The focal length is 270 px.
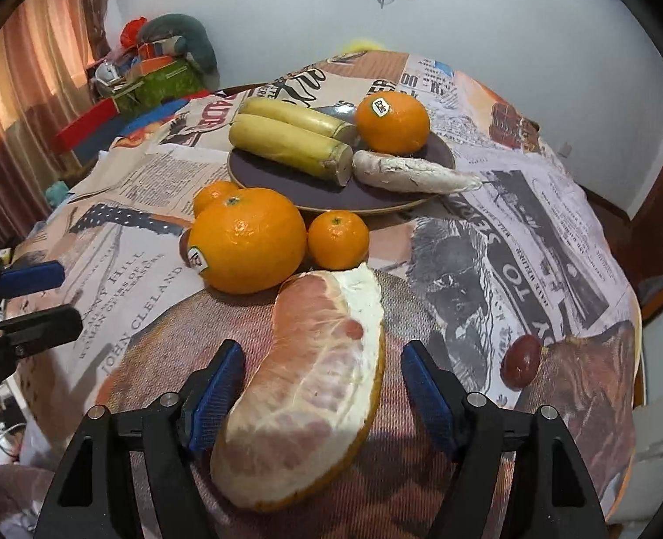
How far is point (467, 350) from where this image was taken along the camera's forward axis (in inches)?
4.56

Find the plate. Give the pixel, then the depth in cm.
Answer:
[284, 185], 20.0 cm

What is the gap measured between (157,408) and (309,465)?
0.166ft

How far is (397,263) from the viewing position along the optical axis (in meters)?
0.151

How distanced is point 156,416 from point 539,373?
0.558 ft

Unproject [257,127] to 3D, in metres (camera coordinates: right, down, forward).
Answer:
(-0.059, -0.117, 0.195)

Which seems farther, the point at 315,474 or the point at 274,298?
the point at 274,298

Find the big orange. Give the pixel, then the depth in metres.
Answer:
(246, 239), 0.115 metres

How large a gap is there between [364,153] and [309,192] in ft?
0.163

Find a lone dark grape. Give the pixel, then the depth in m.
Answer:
[521, 361], 0.099 m

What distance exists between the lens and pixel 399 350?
117 millimetres

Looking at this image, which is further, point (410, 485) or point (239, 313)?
point (239, 313)

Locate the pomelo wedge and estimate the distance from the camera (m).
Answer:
[311,382], 0.090 m

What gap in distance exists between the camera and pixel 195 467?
0.077m

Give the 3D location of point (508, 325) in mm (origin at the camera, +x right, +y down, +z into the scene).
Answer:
(97, 30, 123)

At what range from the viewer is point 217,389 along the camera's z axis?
8.1 centimetres

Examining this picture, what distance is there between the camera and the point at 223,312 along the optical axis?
13.0cm

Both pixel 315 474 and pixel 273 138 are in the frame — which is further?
pixel 273 138

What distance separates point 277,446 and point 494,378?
10.1cm

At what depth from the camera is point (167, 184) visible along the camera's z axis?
207 millimetres

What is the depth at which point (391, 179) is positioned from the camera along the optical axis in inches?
6.51
